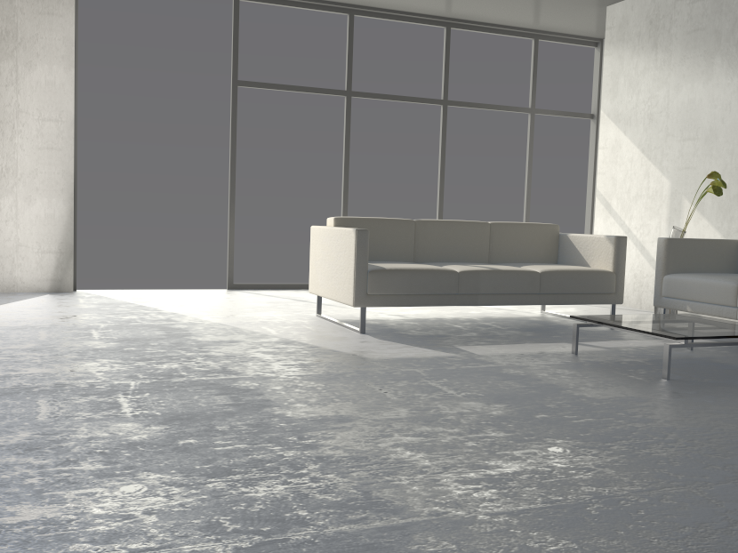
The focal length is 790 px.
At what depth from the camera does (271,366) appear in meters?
3.39

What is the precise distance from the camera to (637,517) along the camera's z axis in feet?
5.89

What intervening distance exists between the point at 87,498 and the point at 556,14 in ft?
21.0

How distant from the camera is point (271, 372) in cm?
328

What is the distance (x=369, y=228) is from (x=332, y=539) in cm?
354

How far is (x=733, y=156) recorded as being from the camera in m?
5.51

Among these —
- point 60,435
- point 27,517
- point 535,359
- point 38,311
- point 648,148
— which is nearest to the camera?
point 27,517

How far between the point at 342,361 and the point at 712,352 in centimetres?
206

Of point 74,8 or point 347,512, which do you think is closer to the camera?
point 347,512

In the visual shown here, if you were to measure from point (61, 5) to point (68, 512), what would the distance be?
517cm

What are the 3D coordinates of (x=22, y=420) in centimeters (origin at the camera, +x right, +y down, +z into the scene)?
(-106, 44, 240)

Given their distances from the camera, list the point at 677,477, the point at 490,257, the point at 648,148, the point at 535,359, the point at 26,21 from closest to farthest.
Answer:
the point at 677,477
the point at 535,359
the point at 490,257
the point at 26,21
the point at 648,148

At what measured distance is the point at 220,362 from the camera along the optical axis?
3.45 metres

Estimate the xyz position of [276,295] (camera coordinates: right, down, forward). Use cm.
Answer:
(-75, 16, 638)

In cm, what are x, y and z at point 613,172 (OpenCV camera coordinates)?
(204, -86, 664)

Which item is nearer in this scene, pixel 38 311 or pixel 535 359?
pixel 535 359

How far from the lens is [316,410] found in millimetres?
2661

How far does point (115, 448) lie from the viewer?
2.15 metres

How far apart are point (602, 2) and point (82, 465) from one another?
19.7ft

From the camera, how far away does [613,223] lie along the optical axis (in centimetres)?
663

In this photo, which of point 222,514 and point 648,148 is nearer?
point 222,514

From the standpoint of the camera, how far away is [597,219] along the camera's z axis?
22.4ft

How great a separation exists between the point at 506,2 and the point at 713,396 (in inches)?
178
